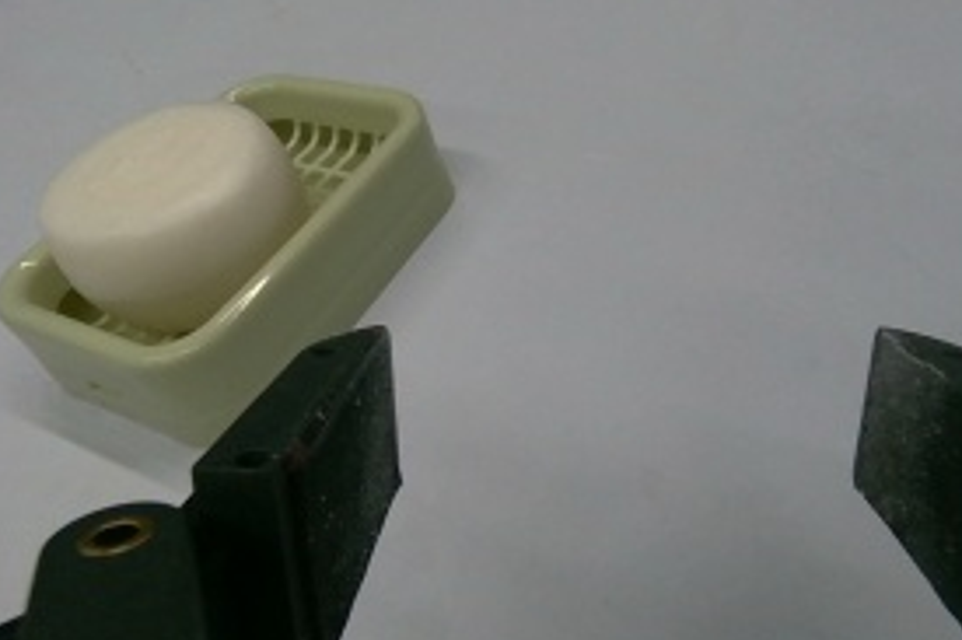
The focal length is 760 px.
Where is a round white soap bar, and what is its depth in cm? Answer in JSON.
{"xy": [173, 204], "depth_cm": 18.8}
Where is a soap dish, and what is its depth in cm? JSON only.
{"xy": [183, 379], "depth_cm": 18.5}
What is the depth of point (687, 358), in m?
0.199
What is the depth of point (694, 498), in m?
0.174
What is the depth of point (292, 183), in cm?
20.6
